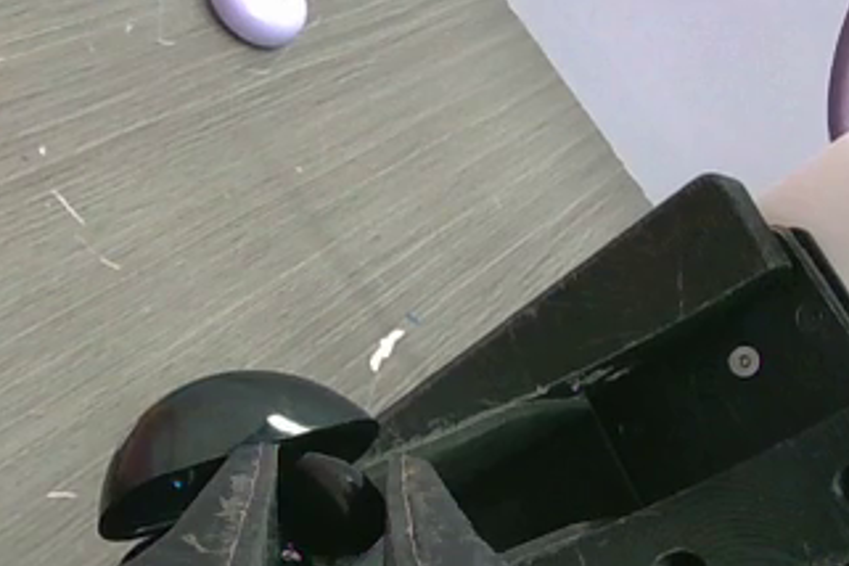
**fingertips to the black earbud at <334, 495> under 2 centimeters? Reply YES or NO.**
YES

